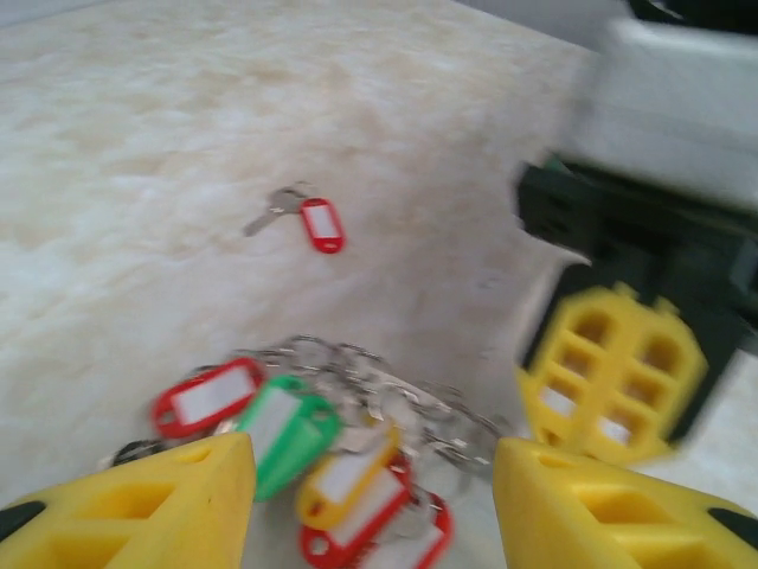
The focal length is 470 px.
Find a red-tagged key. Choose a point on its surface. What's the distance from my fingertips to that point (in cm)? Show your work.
Where the fingertips would meet: at (375, 458), depth ≈ 9.4 cm
Red-tagged key: at (187, 409), depth ≈ 19.6 cm
Forward = object depth - fingertip depth = 19.6 - 9.4 = 10.2 cm
Right of the fingertips ≈ -7.8 cm
Down from the fingertips ≈ 1.7 cm
Total distance = √(forward² + right² + down²) = √(10.2² + (-7.8)² + 1.7²) = 13.0 cm
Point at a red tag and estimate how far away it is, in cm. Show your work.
Location: (320, 213)
Edge pixels: (307, 230), (339, 219)
Span in pixels = √((339 - 307)² + (230 - 219)²) = 34 px
Actual span ≈ 2.2 cm
Depth = focal length · actual span / span in pixels = 470 · 2.2 / 34 = 30.4 cm
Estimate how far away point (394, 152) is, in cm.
36.8
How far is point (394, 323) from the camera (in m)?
0.260
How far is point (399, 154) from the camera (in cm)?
36.6
